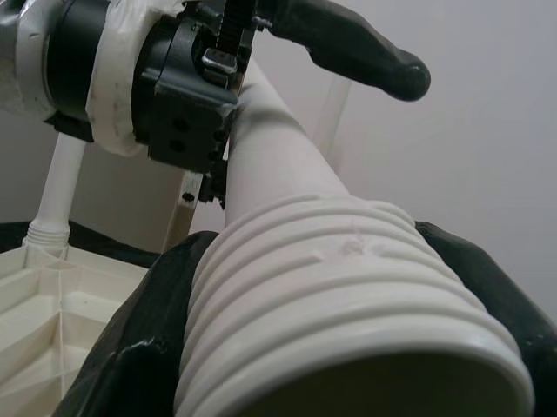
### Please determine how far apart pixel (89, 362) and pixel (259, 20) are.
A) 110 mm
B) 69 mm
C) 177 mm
A

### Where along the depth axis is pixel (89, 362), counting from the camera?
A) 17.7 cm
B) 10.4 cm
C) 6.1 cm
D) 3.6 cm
C

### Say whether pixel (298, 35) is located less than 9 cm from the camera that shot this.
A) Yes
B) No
B

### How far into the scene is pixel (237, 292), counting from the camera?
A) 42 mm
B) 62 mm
B

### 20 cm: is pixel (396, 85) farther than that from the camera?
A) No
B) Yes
A

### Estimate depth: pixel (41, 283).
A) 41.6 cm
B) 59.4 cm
A

